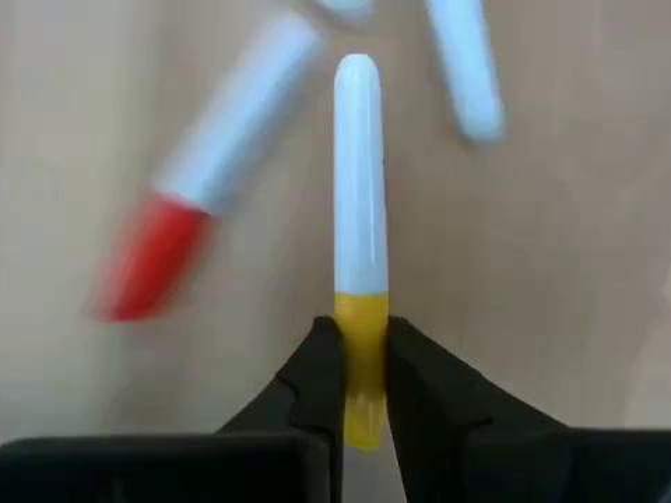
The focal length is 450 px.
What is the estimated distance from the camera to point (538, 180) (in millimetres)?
113

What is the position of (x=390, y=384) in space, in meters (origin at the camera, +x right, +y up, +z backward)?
(0.011, -0.027, -0.093)

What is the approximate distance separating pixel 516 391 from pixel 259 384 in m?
0.07

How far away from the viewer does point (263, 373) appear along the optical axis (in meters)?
0.12

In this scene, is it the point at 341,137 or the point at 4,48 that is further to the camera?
the point at 4,48

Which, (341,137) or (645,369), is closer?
(341,137)

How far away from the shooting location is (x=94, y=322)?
121 millimetres

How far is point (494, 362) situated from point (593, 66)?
0.08m

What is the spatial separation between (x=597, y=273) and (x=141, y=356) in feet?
0.40

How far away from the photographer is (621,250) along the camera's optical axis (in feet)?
0.38

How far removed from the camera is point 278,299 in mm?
118

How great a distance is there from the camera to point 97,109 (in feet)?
0.37

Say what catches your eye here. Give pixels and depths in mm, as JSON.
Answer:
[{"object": "yellow cap", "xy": [362, 331], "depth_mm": 92}]

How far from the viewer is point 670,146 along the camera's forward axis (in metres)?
0.11

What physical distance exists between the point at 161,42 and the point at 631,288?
0.435 feet

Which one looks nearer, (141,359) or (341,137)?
(341,137)

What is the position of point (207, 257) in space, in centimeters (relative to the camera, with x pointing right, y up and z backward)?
(-3.4, -0.2, -11.7)

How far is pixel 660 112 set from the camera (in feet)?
0.36
